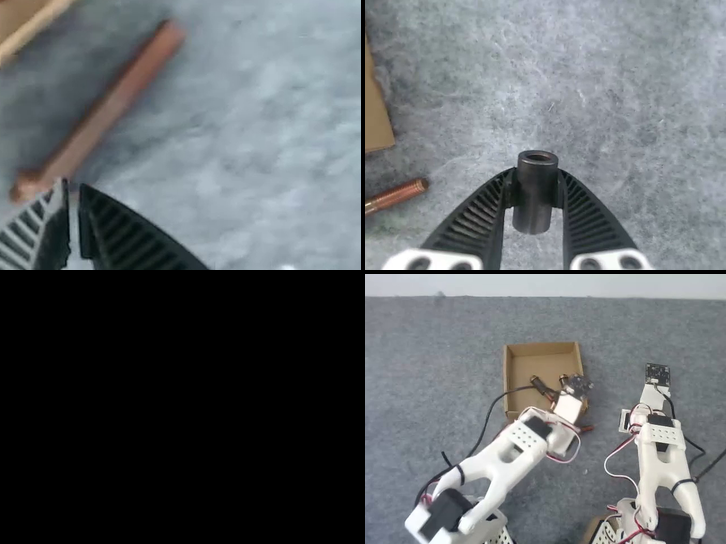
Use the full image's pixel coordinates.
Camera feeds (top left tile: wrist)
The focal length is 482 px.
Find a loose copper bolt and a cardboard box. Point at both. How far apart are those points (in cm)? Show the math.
Loose copper bolt: pixel (105, 105), depth ≈ 14.7 cm
Cardboard box: pixel (8, 21), depth ≈ 14.6 cm
Offset in the image plane ≈ 3.8 cm
Depth offset = 14.7 - 14.6 = 0.1 cm
Total distance = √(offset in the image plane² + depth offset²) = √(3.8² + 0.1²) = 3.8 cm
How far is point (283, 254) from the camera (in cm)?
16.0
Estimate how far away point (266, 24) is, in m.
0.153
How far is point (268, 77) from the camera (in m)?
0.155
